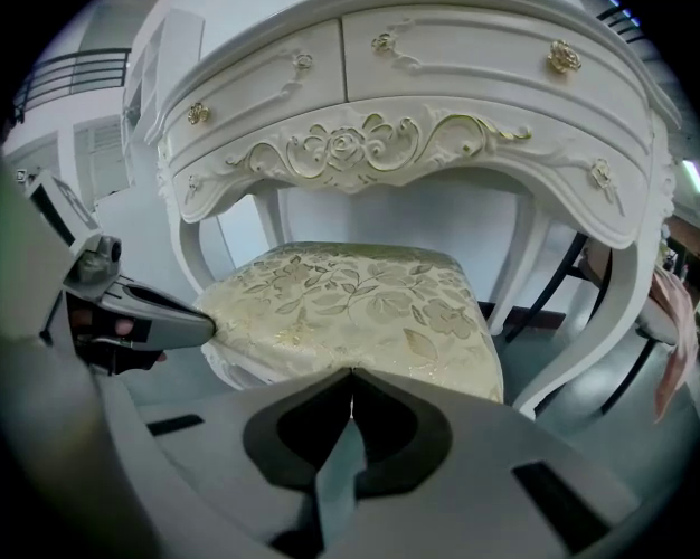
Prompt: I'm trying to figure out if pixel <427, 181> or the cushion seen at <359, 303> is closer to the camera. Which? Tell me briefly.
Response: The cushion seen at <359, 303> is nearer the lens.

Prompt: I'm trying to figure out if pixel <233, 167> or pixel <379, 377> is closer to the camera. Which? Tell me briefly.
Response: Pixel <379, 377> is nearer the lens.

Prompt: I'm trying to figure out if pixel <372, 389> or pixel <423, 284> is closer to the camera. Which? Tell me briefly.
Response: Pixel <372, 389> is nearer the lens.

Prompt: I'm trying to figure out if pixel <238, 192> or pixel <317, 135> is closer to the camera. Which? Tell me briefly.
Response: Pixel <317, 135> is nearer the lens.

